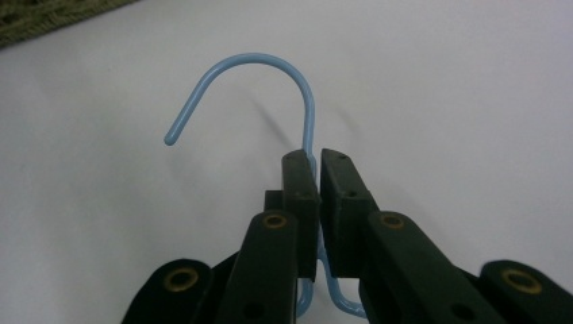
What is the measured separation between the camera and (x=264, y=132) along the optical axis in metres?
0.16

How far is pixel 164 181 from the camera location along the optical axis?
14.8cm

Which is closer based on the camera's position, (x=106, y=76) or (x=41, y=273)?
(x=41, y=273)

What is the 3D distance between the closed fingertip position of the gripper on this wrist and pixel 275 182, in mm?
37

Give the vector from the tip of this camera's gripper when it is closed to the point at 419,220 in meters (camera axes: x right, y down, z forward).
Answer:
(0.054, 0.021, 0.025)

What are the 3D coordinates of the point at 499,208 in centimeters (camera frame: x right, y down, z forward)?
(10.2, 2.2, 13.9)

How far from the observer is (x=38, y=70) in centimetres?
18.0

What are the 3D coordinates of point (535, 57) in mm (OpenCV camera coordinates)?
(152, -64, 178)

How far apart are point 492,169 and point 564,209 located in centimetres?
3.4

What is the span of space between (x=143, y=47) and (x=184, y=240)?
0.13 metres

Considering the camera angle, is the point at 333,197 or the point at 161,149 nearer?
the point at 333,197

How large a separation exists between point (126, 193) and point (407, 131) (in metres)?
0.15

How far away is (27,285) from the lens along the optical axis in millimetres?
129

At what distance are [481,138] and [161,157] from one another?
170mm

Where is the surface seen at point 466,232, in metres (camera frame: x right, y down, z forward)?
(0.083, 0.033, 0.135)

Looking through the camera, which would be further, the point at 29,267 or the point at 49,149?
the point at 49,149

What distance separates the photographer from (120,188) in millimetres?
147

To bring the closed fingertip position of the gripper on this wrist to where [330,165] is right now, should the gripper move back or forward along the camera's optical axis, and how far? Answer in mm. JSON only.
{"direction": "back", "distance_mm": 22}

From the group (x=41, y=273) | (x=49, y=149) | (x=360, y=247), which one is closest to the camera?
(x=360, y=247)

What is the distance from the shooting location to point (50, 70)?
18.0cm

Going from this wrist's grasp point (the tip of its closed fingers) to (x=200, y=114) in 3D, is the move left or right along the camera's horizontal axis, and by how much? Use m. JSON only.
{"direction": "left", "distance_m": 0.057}

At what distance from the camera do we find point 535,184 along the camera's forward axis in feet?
0.47

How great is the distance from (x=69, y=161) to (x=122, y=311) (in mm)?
84

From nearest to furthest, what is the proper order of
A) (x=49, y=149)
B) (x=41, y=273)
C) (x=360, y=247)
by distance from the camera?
1. (x=360, y=247)
2. (x=41, y=273)
3. (x=49, y=149)

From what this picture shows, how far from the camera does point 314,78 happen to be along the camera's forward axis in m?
0.17

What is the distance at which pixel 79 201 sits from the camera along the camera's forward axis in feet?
0.47

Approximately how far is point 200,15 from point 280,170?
0.13m
